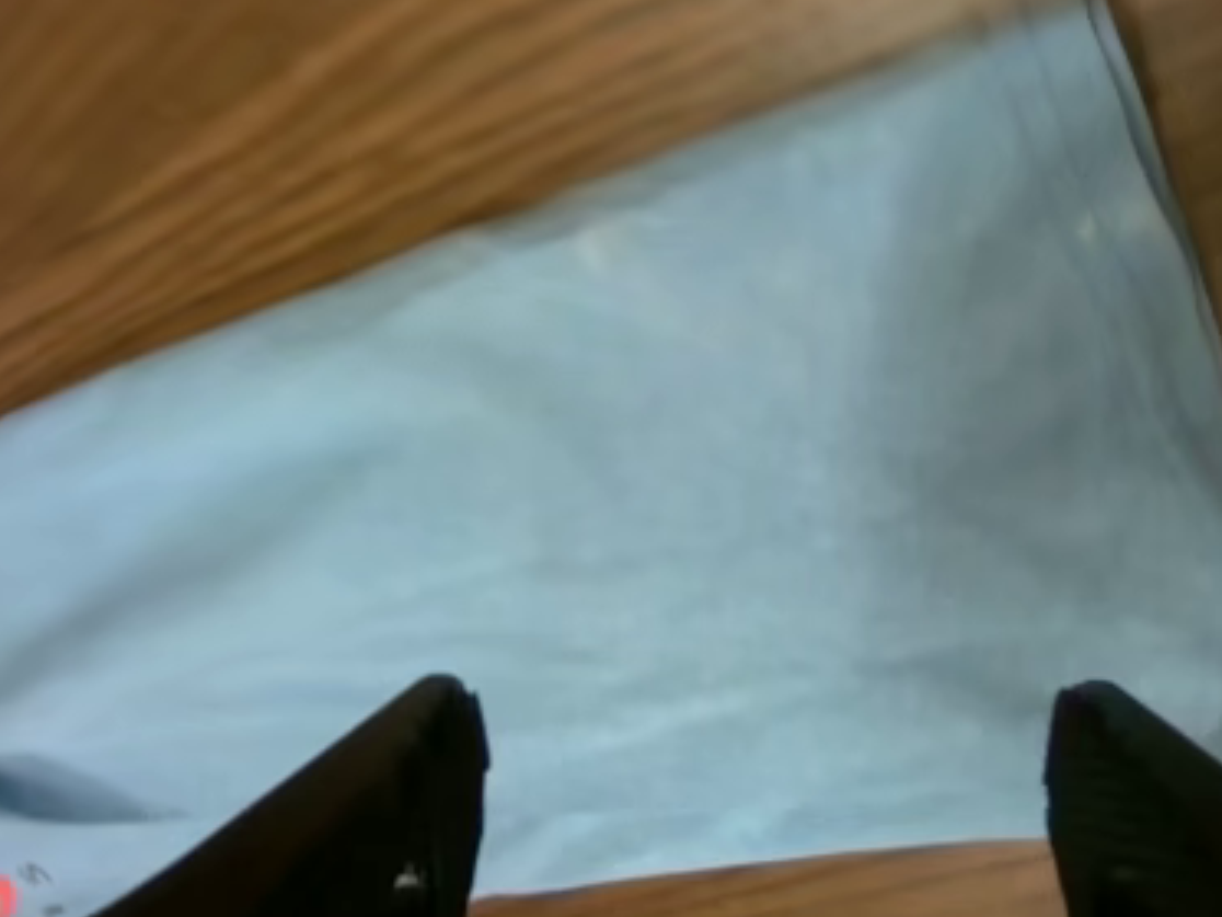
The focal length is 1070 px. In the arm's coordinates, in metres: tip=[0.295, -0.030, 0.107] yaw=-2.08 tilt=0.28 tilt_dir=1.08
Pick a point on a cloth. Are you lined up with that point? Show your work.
Cloth: pixel (747, 461)
Spot straight below the gripper: (939, 281)
Offset right in the picture ≈ -0.037 m
Offset up in the picture ≈ -0.045 m
Picture right, in the arm's axes = (cos(yaw), sin(yaw)) = (cos(-2.08), sin(-2.08)) = (-0.487, -0.873)
Picture up, in the arm's axes = (-sin(yaw), cos(yaw)) = (0.873, -0.487)
Move = offset right · picture right + offset up · picture up = -0.037 · (-0.487, -0.873) + (-0.045) · (0.873, -0.487) = (-0.021, 0.054) m
New position = tip + move = (0.295, -0.030) + (-0.021, 0.054) = (0.274, 0.024) m
Length of the move = √((-0.021)² + 0.054²) = 0.058 m
Lined up (within 0.02 m)? 0.058 ≥ 0.02, so no
